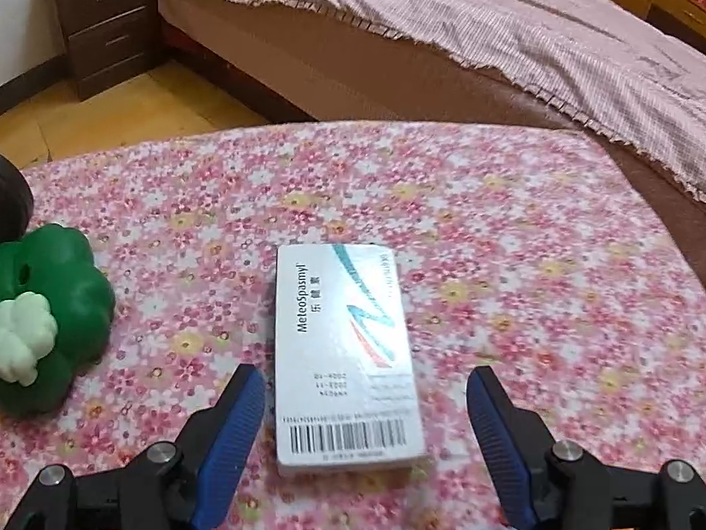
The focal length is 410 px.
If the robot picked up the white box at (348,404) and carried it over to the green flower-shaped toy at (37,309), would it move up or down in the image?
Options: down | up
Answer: up
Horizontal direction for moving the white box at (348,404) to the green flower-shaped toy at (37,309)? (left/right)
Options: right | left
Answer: left
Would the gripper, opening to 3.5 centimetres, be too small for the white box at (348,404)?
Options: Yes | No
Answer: Yes
